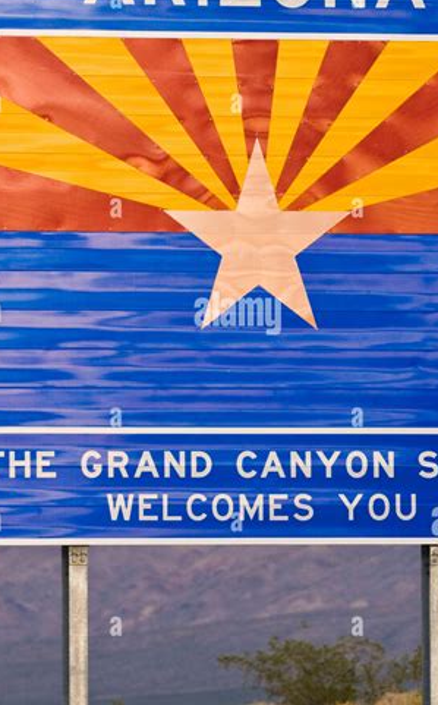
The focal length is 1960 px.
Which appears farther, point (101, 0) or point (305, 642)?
point (305, 642)

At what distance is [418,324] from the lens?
15400mm

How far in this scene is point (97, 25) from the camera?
49.8ft

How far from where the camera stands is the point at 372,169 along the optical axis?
15.4 metres

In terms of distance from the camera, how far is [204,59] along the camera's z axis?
15.2 m

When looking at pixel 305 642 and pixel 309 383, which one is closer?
pixel 309 383

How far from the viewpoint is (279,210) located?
15.3 metres

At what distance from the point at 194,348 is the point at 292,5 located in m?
2.79

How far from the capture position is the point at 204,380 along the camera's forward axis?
15.2 m

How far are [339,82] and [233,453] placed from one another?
9.88ft

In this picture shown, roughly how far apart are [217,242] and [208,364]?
95cm

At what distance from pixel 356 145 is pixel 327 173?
321mm

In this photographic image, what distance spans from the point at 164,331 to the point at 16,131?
1.92 m

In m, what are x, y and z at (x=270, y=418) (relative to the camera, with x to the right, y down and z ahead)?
(0.40, 0.51, 15.26)

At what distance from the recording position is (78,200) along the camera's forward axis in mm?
15166

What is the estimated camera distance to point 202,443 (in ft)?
49.9

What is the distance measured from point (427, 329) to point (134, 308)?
2310 millimetres

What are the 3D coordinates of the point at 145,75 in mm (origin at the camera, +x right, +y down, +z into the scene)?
(-568, -2146, 15192)

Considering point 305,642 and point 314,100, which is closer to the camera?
point 314,100

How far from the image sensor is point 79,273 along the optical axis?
15.2m

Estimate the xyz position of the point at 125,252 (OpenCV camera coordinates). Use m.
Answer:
(-0.73, -0.77, 15.19)
